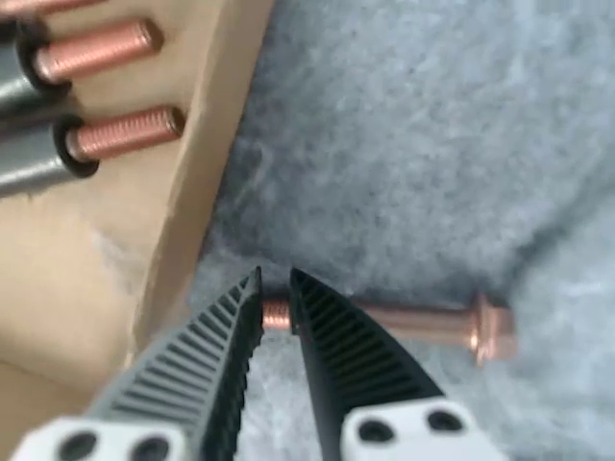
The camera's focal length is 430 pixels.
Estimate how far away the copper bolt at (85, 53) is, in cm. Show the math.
Real size: about 3.9 cm
Endpoints: (34, 69), (159, 32)
Apparent size = sqrt((159 - 34)^2 + (69 - 32)^2) = 130 px
Depth = focal length * real size / apparent size = 430 * 3.9 / 130 = 12.9 cm
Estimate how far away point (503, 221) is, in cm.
12.0
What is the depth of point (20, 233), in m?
0.16
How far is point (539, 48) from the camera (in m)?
0.11
